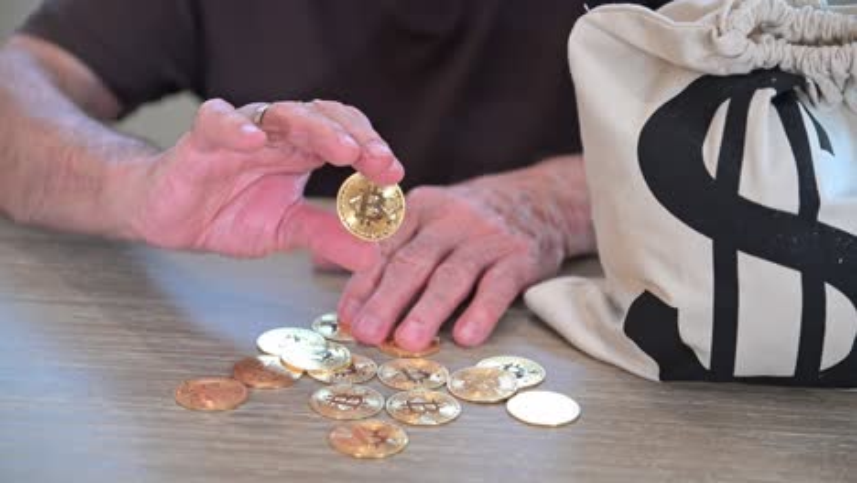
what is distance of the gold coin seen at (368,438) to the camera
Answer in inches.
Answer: 32.0 in
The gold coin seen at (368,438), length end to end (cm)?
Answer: 3.9 cm
